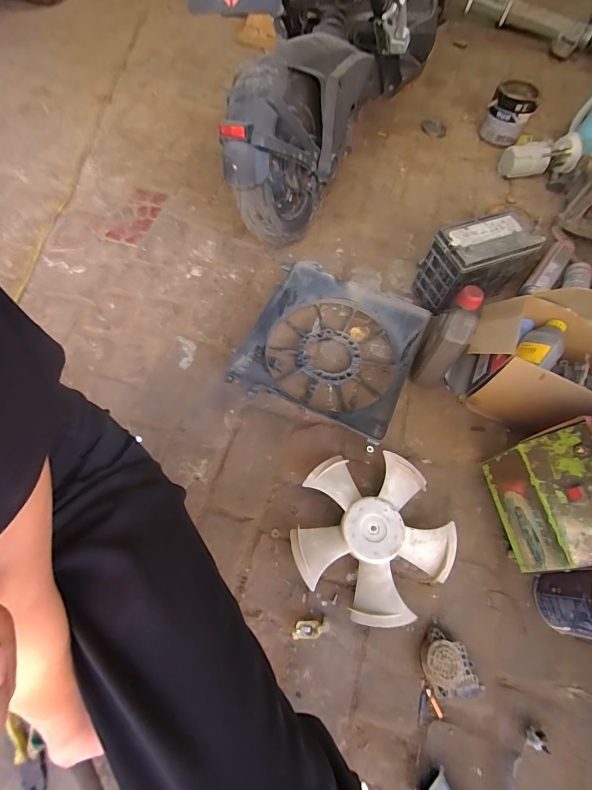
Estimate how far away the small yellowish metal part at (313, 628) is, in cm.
62.3
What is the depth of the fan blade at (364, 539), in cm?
68.1
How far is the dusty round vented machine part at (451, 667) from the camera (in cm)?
59.8
